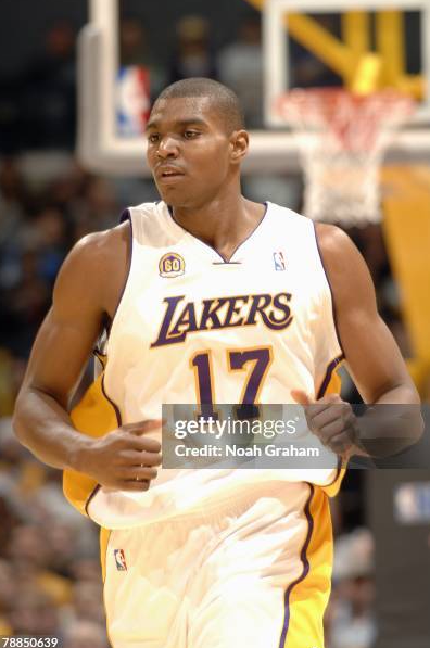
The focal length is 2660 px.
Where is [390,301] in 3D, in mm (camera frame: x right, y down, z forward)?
(1398, -182, 21204)

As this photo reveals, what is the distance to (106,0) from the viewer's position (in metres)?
15.7

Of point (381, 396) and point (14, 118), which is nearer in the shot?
point (381, 396)

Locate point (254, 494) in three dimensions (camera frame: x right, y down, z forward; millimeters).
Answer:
(103, 444, 6922)

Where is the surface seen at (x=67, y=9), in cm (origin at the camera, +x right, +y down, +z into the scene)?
(-147, -314, 2649)

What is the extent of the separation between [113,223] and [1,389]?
8.22ft

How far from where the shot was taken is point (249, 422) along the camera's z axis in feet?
22.1

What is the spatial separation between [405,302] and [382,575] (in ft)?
8.86

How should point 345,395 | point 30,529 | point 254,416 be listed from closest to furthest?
point 254,416, point 345,395, point 30,529

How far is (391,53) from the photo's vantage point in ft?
52.5

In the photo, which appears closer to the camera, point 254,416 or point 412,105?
point 254,416

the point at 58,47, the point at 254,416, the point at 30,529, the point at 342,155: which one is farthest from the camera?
the point at 58,47

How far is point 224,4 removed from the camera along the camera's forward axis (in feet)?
83.1

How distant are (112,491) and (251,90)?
43.6 feet

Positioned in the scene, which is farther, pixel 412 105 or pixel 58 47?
pixel 58 47

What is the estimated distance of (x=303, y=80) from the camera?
17.4 meters

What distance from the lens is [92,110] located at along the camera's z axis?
14641mm

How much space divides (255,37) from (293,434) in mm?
16481

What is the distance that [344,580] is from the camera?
53.4 ft

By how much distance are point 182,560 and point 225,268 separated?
80cm

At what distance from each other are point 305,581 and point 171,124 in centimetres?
126

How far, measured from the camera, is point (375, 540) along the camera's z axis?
14.3 metres

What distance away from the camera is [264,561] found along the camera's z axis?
269 inches
